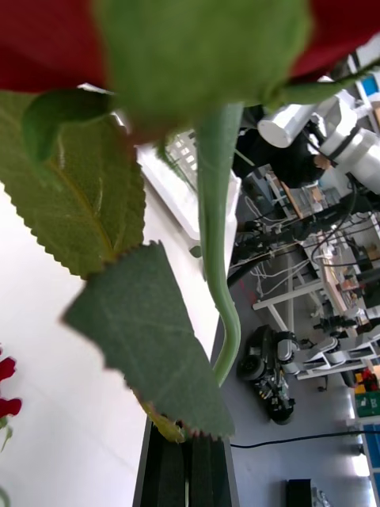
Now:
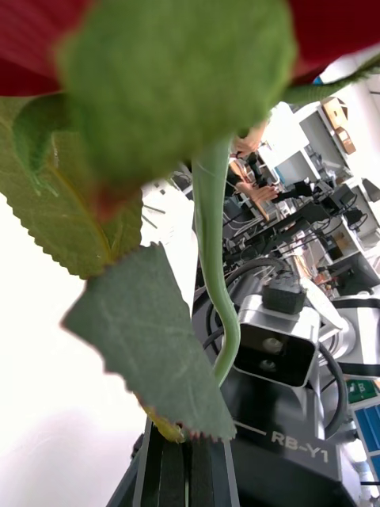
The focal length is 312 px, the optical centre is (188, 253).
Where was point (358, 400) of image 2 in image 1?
[368, 415]
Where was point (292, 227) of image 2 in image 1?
[332, 216]
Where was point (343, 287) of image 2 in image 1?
[369, 297]
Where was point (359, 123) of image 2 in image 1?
out of view
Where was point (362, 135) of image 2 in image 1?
out of view
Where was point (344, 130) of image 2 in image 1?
out of view
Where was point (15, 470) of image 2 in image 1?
[82, 361]
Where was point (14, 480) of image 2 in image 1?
[81, 368]
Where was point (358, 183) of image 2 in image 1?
out of view
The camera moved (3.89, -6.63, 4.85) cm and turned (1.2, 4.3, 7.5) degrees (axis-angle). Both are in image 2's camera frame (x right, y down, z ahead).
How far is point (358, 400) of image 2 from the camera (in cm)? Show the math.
Same point in image 1: (368, 415)
Lens distortion: small
With the camera's turn undone = (368, 415) rotated by (-1.2, -4.3, -7.5) degrees = (359, 394)
Shift in y = 394 − 400 = -6 px, too small to triangulate
Estimated depth ≈ 406.0 cm
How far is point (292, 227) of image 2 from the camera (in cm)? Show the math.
Same point in image 1: (332, 216)
Lens distortion: small
With the camera's turn undone = (332, 216) rotated by (-1.2, -4.3, -7.5) degrees = (299, 207)
Shift in y = 207 − 227 = -20 px
Pixels from centre = 207 − 253 = -46 px
Depth = (focal length × move down − pixels from centre × move ahead) ÷ shift = (312 × (-6.63) − (-46) × 4.85) ÷ (-20) = (-2068.56 − (-223.1)) ÷ (-20) = -1845.46 ÷ (-20) = 92.3 cm
